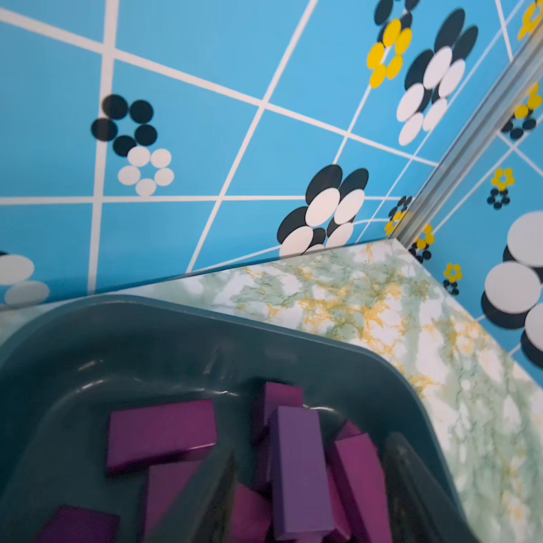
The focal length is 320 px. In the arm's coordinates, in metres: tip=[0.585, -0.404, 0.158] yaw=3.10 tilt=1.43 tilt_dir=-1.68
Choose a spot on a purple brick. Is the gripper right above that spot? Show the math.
Purple brick: at (303, 515)
Spot straight below the gripper: below the image
Error right in the image ≈ 0.040 m
Error up in the image ≈ 0.017 m
Image right, in the arm's axes = (cos(yaw), sin(yaw)) = (cos(3.10), sin(3.10)) = (-0.999, 0.042)
Image up, in the arm's axes = (-sin(yaw), cos(yaw)) = (-0.042, -0.999)
Move = error right × image right + error up × image up = 0.040 × (-0.999, 0.042) + 0.017 × (-0.042, -0.999) = (-0.041, -0.015) m
Goal = tip + move = (0.585, -0.404) + (-0.041, -0.015) = (0.544, -0.419) m
Distance to move = √((-0.041)² + (-0.015)²) = 0.044 m
Lined up (within 0.02 m)? 0.044 ≥ 0.02, so no
